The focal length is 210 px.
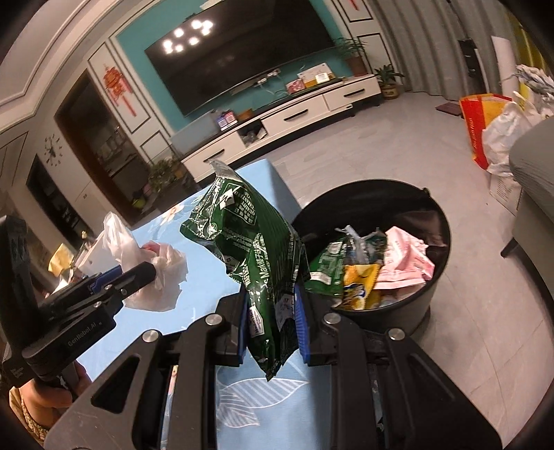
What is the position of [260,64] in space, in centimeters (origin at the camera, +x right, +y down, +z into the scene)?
(-13.1, -151.5, 159.3)

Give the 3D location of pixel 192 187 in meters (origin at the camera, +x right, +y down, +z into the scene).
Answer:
(-0.779, -0.360, 1.927)

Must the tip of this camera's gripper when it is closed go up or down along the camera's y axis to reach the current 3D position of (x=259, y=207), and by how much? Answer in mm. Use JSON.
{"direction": "up", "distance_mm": 46}

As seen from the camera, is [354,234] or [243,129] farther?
[243,129]

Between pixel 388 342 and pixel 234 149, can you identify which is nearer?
pixel 388 342

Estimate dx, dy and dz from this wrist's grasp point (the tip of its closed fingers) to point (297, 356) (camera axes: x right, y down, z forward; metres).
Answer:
(0.021, 0.092, 0.052)

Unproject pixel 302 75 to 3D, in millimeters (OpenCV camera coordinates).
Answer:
(277, -1466, 1712)

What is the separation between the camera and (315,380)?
0.161 m

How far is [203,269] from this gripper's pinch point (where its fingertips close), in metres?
0.260

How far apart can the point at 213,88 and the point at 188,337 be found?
218.4 cm

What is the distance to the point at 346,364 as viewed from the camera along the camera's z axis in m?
0.052

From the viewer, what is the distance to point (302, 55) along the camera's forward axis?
156.2cm

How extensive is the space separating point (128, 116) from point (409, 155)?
8.583ft

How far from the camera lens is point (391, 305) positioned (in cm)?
16.2

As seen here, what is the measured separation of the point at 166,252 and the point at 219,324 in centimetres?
13.8

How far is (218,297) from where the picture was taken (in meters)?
0.288

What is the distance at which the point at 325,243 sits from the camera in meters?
0.357

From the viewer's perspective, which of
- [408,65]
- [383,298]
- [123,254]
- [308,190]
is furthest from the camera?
[408,65]

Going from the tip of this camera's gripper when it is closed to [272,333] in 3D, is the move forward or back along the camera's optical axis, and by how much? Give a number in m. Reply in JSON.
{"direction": "back", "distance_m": 0.039}

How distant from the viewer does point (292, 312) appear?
0.107 metres

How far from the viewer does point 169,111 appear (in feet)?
5.895

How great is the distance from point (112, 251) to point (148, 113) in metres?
2.346

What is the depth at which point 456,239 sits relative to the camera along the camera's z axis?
54.6 centimetres

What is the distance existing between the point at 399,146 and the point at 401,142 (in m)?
0.072

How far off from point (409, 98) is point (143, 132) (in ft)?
9.324

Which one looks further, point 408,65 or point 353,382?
point 408,65

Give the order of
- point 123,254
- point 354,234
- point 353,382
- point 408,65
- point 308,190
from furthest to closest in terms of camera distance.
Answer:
1. point 408,65
2. point 308,190
3. point 354,234
4. point 123,254
5. point 353,382
